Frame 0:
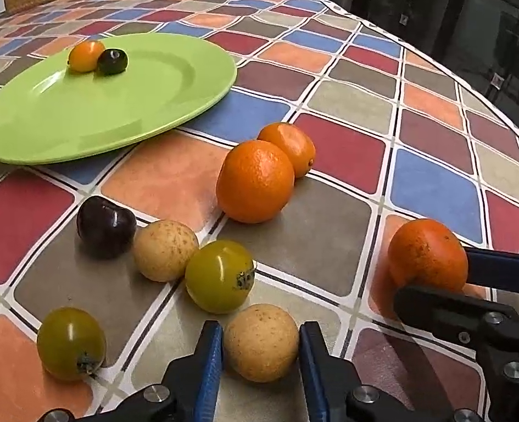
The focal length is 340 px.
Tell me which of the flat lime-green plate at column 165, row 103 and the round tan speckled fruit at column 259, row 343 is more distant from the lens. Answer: The flat lime-green plate.
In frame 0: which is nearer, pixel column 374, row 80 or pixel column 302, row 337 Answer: Pixel column 302, row 337.
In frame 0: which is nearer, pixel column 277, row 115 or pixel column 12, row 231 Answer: Pixel column 12, row 231.
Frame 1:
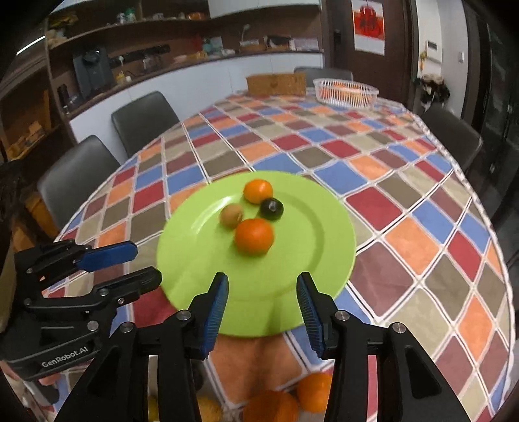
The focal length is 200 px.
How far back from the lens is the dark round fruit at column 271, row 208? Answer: 8.9 inches.
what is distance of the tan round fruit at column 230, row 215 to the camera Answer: 8.6 inches.
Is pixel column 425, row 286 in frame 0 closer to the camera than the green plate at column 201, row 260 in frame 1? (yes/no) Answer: Yes.
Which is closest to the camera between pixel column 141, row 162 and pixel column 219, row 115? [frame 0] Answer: Pixel column 141, row 162.
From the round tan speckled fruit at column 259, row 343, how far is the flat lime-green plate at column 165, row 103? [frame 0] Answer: 7.5 inches.
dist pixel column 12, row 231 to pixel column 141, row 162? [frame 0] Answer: 3.4 inches.
